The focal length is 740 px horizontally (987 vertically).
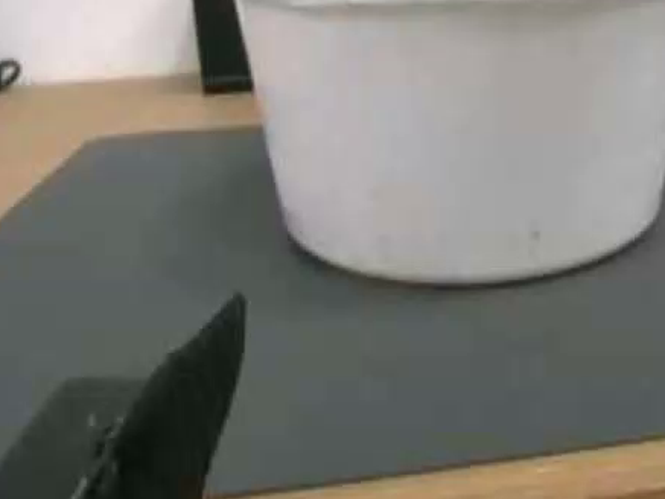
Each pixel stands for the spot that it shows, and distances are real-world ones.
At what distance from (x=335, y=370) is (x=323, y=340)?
22mm

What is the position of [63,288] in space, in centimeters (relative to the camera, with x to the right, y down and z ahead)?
(-11.8, 1.4, 35.8)

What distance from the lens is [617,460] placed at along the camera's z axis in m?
0.212

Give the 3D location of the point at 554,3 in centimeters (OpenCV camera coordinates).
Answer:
(8.0, -6.6, 26.3)

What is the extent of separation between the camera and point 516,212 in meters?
0.296

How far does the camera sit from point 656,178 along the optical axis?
12.78 inches

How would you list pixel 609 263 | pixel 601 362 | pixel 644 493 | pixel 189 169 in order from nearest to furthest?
pixel 644 493 < pixel 601 362 < pixel 609 263 < pixel 189 169

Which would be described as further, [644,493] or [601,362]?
[601,362]

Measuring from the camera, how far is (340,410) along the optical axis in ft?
0.822

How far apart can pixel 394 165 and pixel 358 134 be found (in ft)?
0.055

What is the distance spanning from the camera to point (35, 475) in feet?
0.300

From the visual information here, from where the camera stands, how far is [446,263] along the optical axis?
12.05 inches

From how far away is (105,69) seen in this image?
0.842m

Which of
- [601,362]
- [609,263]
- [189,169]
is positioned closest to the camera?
[601,362]

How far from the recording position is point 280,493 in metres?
0.223

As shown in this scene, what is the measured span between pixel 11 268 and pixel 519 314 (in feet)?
0.800

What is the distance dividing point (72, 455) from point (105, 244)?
315 mm

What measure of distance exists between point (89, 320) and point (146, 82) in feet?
1.682

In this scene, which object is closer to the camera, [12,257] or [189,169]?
[12,257]

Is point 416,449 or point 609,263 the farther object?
point 609,263

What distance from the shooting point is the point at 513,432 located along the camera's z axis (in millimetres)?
228

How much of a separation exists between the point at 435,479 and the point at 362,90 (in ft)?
0.395

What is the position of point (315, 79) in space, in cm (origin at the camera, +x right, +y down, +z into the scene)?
(-0.5, -4.8, 29.7)
